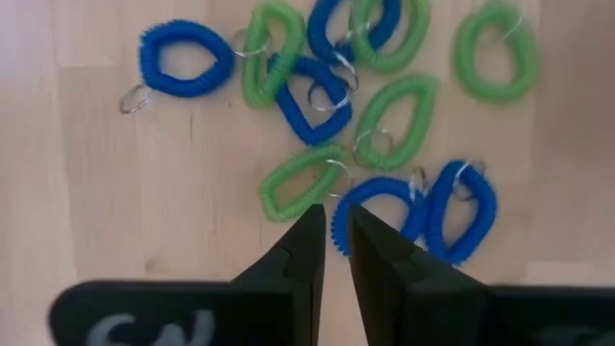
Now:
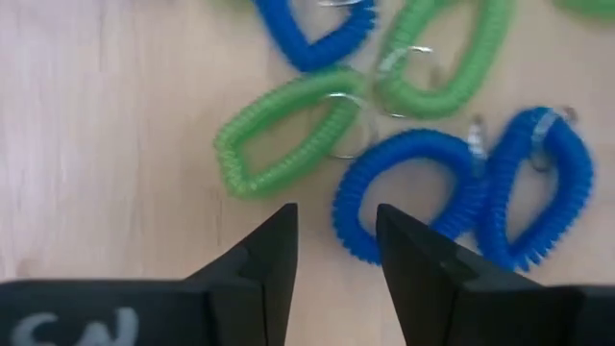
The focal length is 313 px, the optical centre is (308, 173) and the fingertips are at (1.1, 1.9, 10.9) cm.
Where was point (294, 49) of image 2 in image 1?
[303, 133]
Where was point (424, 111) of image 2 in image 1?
[383, 167]
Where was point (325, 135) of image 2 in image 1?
[324, 183]
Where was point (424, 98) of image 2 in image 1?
[383, 159]
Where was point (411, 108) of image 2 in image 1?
[376, 165]
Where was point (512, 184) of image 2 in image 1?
[445, 210]
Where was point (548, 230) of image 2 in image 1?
[472, 238]
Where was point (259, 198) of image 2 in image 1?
[286, 222]
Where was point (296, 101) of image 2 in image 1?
[305, 163]
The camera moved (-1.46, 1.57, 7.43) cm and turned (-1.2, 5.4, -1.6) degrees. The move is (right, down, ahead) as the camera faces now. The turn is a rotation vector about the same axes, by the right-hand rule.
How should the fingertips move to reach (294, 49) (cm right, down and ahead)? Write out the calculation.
Same point in image 1: (303, 133)
Lens distortion: small
Without the rotation = (303, 133) rotated by (1.2, -5.4, 1.6) degrees = (275, 126)
Disparity in y = 126 - 49 = 77 px
Pixels from centre = 126 - 173 = -47 px
Depth = (focal length × move down - pixels from centre × move ahead) / disparity = (313 × 1.57 - (-47) × 7.43) / 77 = (491.41 - (-349.21)) / 77 = 840.62 / 77 = 10.9 cm
Right of the camera = (x - centre x) × depth / focal length = (294 - 308) × 10.9 / 313 = -0.5 cm
Down from the camera = (y - centre y) × depth / focal length = (49 - 173) × 10.9 / 313 = -4.3 cm
From the fingertips = (right, down, depth) - fingertips = (-0.5, -4.3, 10.9) - (1.1, 1.9, 10.9) = (-1.6, -6.2, 0.0) cm
Would closing now pinch that exact spot? no
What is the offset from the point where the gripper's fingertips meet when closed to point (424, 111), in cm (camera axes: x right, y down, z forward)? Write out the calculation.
Same point in image 1: (383, 167)
Lens distortion: small
Without the rotation = (383, 167) rotated by (1.2, -5.4, 1.6) degrees = (353, 162)
Disparity in x = 353 - 424 = -71 px
Pixels from centre = 353 - 308 = 45 px
Depth = (focal length × move right - pixels from centre × move ahead) / disparity = (313 × (-1.46) - 45 × 7.43) / (-71) = (-456.98 - 334.35) / (-71) = -791.33 / (-71) = 11.1 cm
Right of the camera = (x - centre x) × depth / focal length = (424 - 308) × 11.1 / 313 = 4.1 cm
Down from the camera = (y - centre y) × depth / focal length = (111 - 173) × 11.1 / 313 = -2.2 cm
From the fingertips = (right, down, depth) - fingertips = (4.1, -2.2, 11.1) - (1.1, 1.9, 10.9) = (3.0, -4.1, 0.2) cm
Would closing now pinch that exact spot? no
